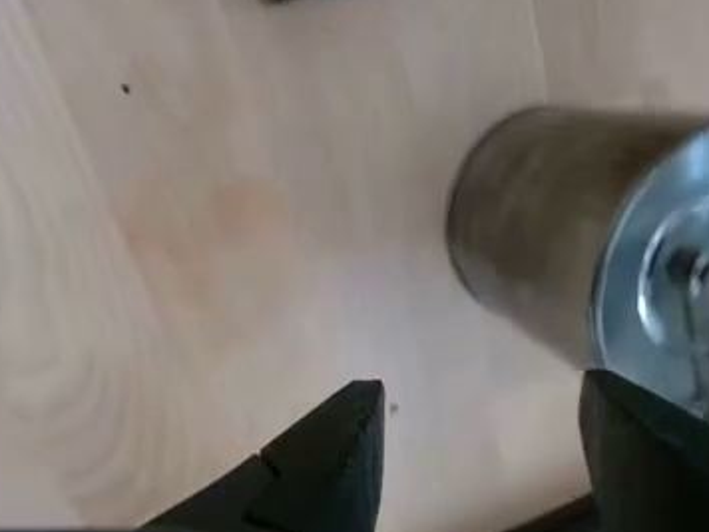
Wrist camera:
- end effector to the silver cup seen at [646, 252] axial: 4.7 cm
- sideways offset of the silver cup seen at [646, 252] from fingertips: 4.1 cm to the right
